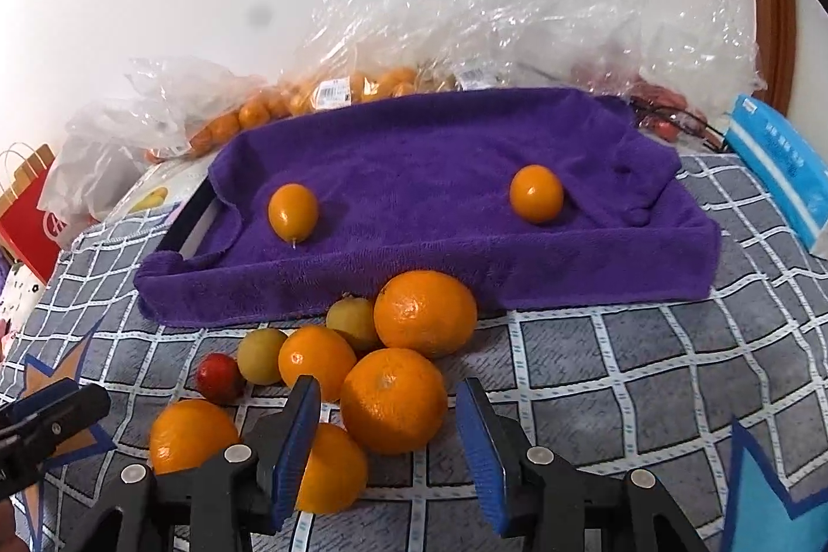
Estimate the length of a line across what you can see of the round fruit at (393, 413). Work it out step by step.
True span ~ 3.8 cm
Edges: (393, 348), (393, 454)
Apparent span = 454 - 348 = 106 px
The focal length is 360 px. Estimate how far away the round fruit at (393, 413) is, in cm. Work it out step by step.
Distance = focal length * true span / apparent span = 360 * 3.8 / 106 = 12.9 cm
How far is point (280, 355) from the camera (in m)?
0.14
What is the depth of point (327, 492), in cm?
10.4
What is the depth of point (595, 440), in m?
0.11
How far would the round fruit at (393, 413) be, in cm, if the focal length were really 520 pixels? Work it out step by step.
Distance = focal length * true span / apparent span = 520 * 3.8 / 106 = 18.6 cm
